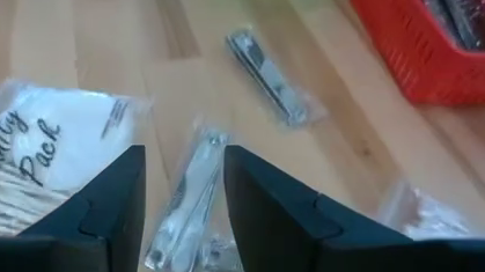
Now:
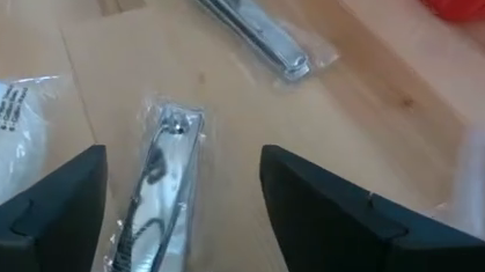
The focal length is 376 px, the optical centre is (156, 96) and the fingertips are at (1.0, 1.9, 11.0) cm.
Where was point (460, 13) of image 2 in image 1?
[419, 98]
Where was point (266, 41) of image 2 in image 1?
[279, 95]
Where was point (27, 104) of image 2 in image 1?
[127, 112]
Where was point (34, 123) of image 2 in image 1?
[130, 124]
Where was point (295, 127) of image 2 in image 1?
[289, 156]
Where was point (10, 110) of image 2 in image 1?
[118, 114]
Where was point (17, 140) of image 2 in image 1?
[120, 132]
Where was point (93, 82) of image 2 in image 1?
[161, 103]
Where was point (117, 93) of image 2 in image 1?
[176, 113]
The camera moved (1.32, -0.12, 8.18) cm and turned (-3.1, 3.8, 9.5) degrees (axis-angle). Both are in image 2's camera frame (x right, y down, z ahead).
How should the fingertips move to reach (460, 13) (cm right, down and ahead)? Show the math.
Match in image 1: (419, 98)
Lens distortion: small
With the camera's turn undone = (419, 98) rotated by (3.1, -3.8, -9.5) degrees = (380, 38)
Shift in x = 380 − 460 = -80 px
Pixels from centre = 380 − 156 = 224 px
Depth = (focal length × move right − pixels from centre × move ahead) / shift = (376 × 1.32 − 224 × 8.18) / (-80) = (496.32 − 1832.32) / (-80) = -1336 / (-80) = 16.7 cm
Right of the camera ≈ 13.7 cm
Down from the camera ≈ -3.7 cm
Offset = (right, down, depth) − fingertips = (13.7, -3.7, 16.7) − (1.0, 1.9, 11.0) = (12.7, -5.6, 5.7) cm
Between the fingers? no
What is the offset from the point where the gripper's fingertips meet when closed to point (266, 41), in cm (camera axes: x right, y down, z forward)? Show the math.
Match in image 1: (279, 95)
Lens distortion: small
With the camera's turn undone = (279, 95) rotated by (3.1, -3.8, -9.5) degrees = (249, 57)
Shift in x = 249 − 266 = -17 px
Pixels from centre = 249 − 156 = 93 px
Depth = (focal length × move right − pixels from centre × move ahead) / shift = (376 × 1.32 − 93 × 8.18) / (-17) = (496.32 − 760.74) / (-17) = -264.42 / (-17) = 15.6 cm
Right of the camera = (x − centre x) × depth / focal length = (266 − 156) × 15.6 / 376 = 4.6 cm
Down from the camera = (y − centre y) × depth / focal length = (41 − 96) × 15.6 / 376 = -2.3 cm
Offset = (right, down, depth) − fingertips = (4.6, -2.3, 15.6) − (1.0, 1.9, 11.0) = (3.6, -4.2, 4.6) cm
Between the fingers? no
